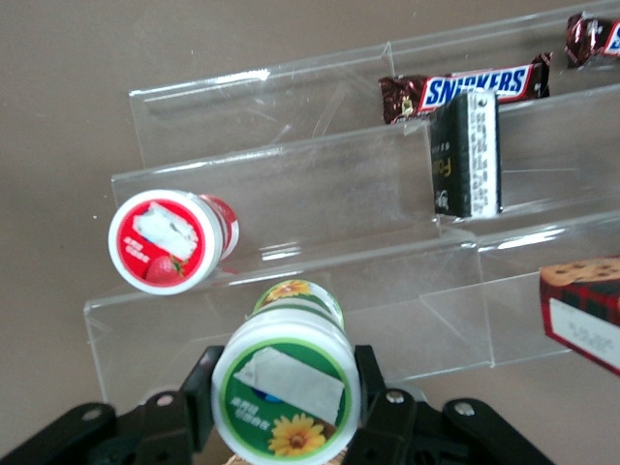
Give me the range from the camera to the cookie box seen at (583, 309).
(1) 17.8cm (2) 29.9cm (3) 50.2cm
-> 1
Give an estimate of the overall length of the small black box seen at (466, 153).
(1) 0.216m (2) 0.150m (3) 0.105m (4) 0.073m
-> 4
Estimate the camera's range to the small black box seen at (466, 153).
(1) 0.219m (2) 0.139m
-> 1
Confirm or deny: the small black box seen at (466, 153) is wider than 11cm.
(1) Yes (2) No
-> 2
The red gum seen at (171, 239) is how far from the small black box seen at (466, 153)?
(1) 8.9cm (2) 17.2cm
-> 2
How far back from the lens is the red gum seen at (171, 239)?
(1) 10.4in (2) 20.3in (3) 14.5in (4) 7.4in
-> 4
